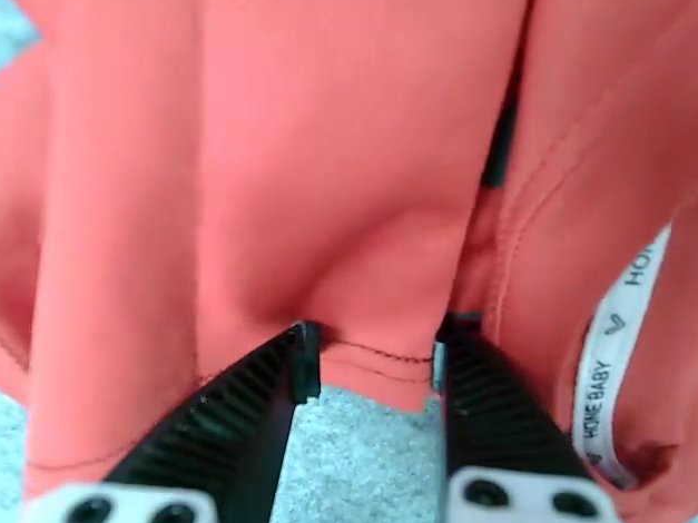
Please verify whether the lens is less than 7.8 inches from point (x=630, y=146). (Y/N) Y
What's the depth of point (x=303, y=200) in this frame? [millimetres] 105 millimetres
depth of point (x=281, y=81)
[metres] 0.095 metres
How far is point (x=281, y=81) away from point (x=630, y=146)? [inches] 2.6 inches
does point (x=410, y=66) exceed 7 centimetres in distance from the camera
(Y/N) Y
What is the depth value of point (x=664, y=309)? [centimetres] 10.9 centimetres
